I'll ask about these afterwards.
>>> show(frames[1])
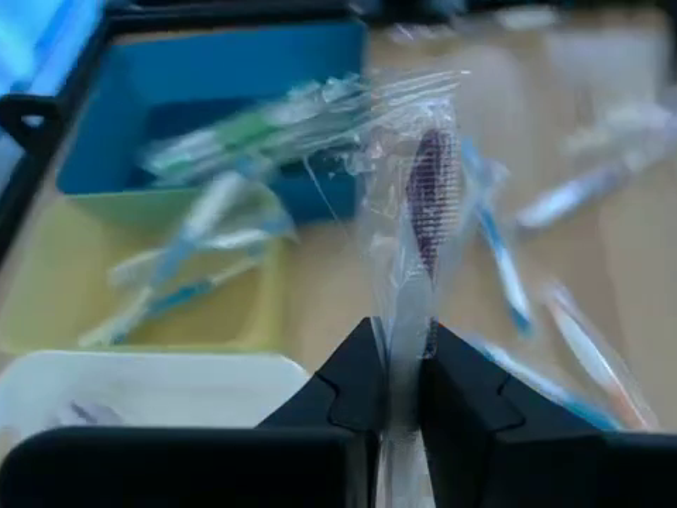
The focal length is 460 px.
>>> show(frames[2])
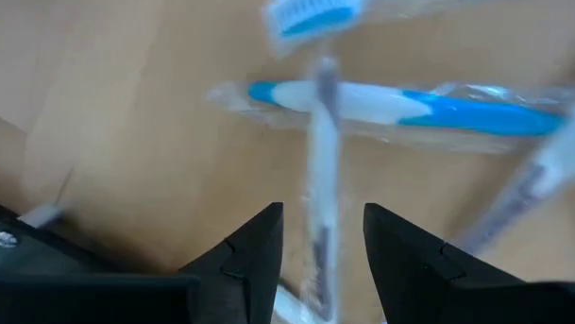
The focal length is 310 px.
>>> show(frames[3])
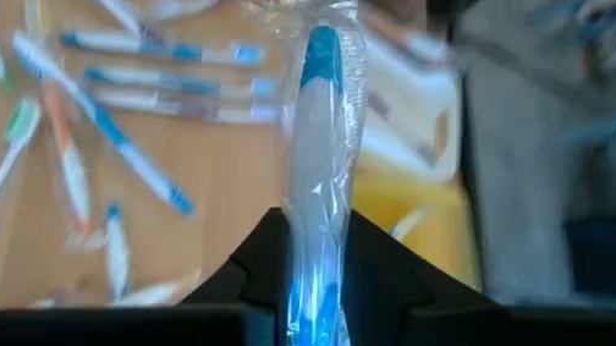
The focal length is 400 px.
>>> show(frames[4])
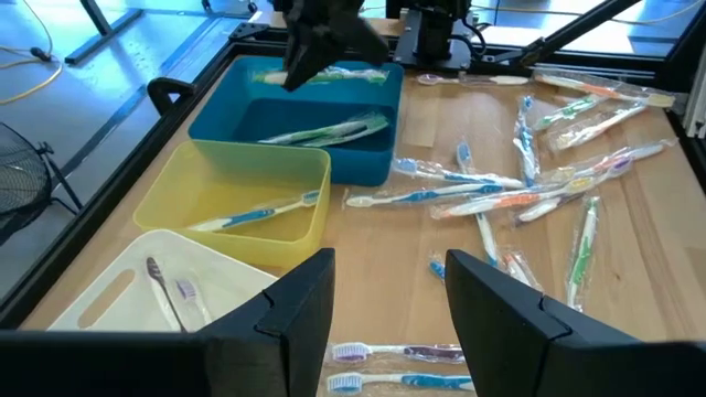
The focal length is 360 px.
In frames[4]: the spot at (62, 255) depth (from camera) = 39 centimeters
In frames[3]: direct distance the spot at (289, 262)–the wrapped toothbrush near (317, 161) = 2 centimeters
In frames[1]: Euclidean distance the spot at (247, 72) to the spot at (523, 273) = 33 centimeters
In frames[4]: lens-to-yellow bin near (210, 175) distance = 46 centimeters
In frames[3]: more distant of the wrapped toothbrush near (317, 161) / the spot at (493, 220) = The spot at (493, 220)
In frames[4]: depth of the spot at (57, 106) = 204 centimeters
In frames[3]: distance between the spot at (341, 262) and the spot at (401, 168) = 37 centimeters
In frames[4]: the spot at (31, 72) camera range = 228 centimeters
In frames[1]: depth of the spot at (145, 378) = 30 centimeters
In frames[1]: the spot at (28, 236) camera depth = 43 centimeters
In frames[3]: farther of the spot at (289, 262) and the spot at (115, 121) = The spot at (115, 121)
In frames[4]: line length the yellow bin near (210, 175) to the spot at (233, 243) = 14 centimeters
